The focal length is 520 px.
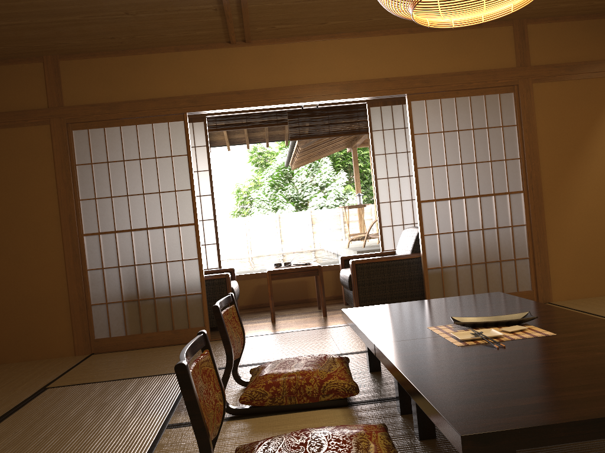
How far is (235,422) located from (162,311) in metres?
5.10

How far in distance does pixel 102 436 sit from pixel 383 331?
4.59 feet

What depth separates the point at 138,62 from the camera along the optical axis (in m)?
4.38

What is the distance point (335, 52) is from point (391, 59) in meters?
0.49

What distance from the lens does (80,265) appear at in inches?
171

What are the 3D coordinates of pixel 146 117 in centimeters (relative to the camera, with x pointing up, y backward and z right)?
(101, -441, -132)

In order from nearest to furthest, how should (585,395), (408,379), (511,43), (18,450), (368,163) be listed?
(585,395) → (408,379) → (18,450) → (511,43) → (368,163)

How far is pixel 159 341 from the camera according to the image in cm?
443

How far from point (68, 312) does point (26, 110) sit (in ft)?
5.61

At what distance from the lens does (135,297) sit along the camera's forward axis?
24.0 feet

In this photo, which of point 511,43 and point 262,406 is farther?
point 511,43

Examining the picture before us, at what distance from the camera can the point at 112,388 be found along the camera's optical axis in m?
3.25

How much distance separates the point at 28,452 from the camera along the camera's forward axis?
2336 millimetres

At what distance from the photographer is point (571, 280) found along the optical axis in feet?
15.2

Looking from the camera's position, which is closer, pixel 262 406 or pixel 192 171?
pixel 262 406

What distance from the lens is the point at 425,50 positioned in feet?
14.9

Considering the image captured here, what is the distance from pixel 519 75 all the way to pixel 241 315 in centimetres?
358

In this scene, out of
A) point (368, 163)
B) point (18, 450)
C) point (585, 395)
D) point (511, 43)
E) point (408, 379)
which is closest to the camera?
point (585, 395)

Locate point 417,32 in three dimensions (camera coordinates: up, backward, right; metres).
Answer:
(1.77, -4.52, 0.99)

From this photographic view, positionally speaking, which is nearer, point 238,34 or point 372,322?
point 372,322

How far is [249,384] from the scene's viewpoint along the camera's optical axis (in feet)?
8.58

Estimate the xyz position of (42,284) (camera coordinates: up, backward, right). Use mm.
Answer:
(-396, -4346, -2154)

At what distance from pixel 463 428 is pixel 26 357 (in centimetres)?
412
